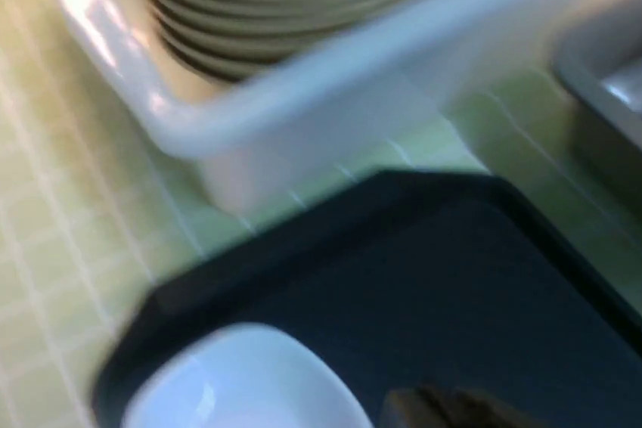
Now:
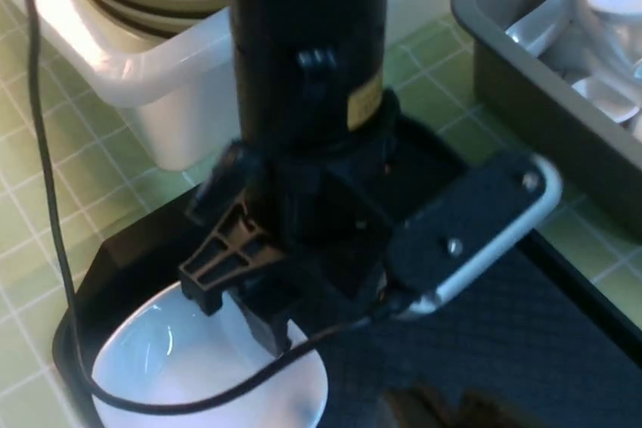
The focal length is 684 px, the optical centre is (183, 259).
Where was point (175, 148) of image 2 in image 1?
[232, 194]
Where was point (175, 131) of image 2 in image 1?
[232, 177]
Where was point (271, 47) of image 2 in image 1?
moved
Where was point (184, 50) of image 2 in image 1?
[251, 98]
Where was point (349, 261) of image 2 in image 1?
moved
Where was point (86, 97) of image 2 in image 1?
[147, 135]
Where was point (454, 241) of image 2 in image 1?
moved
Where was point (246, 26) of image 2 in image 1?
moved
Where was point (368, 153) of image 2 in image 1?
moved
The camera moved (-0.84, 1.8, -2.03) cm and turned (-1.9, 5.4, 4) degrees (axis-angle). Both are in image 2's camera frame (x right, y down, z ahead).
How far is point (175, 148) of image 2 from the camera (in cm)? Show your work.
Same point in image 1: (232, 194)
Lens distortion: small
Corrected for the turn = (232, 194) rotated by (1.9, -5.4, -4) degrees = (162, 170)
Shift in y = 170 - 148 = 22 px
Pixels from centre = 170 - 259 = -89 px
Depth = (focal length * move down - pixels from centre * move ahead) / shift = (684 * 1.8 - (-89) * (-2.03)) / 22 = (1231.2 - 180.67) / 22 = 1050.53 / 22 = 47.8 cm
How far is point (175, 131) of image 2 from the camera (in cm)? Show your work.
Same point in image 1: (232, 177)
Lens distortion: small
Corrected for the turn = (232, 177) rotated by (1.9, -5.4, -4) degrees = (161, 153)
Shift in y = 153 - 131 = 22 px
Pixels from centre = 153 - 259 = -106 px
Depth = (focal length * move down - pixels from centre * move ahead) / shift = (684 * 1.8 - (-106) * (-2.03)) / 22 = (1231.2 - 215.18) / 22 = 1016.02 / 22 = 46.2 cm
